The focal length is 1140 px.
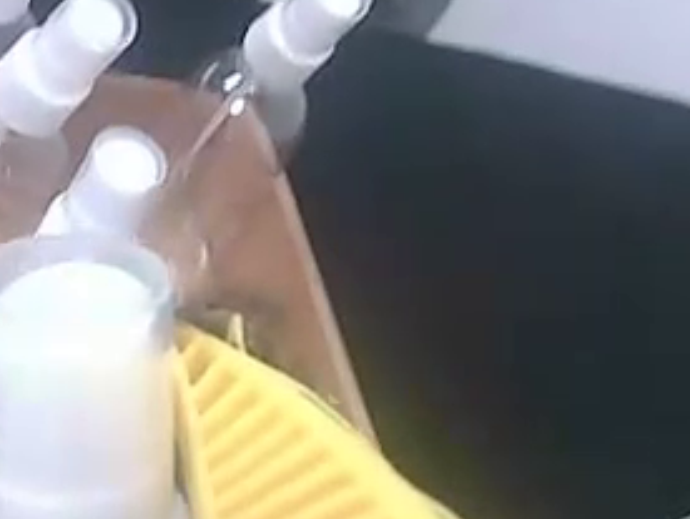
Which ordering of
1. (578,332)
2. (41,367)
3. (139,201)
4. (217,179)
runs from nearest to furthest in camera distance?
(41,367) < (139,201) < (217,179) < (578,332)

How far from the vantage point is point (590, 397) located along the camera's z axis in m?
0.494

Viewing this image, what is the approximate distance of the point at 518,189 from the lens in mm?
559

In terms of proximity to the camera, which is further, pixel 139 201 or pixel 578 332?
pixel 578 332

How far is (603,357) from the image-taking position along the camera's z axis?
0.512 m

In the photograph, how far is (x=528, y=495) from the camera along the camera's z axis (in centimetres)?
44.7

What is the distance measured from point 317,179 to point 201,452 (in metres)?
0.390

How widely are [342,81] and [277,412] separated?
0.445 m

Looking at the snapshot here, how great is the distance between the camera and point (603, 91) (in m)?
0.647

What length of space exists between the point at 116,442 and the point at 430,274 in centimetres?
39.2

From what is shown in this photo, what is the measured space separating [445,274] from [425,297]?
0.020 m

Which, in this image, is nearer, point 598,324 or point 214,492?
point 214,492

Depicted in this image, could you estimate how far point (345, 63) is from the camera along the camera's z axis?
557mm

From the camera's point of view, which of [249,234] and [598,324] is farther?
[598,324]

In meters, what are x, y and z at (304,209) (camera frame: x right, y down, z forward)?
(-0.016, -0.021, 0.483)

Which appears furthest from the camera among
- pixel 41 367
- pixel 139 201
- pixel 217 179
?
pixel 217 179

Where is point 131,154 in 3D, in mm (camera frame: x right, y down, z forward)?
(-47, -23, 250)

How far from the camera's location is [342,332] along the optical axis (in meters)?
0.451

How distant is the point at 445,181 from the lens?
0.537 metres

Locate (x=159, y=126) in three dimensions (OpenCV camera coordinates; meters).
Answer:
(-0.067, -0.048, 0.409)

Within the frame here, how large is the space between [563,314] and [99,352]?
1.410ft

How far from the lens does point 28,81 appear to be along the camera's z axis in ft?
0.903

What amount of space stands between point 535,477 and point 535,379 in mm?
45
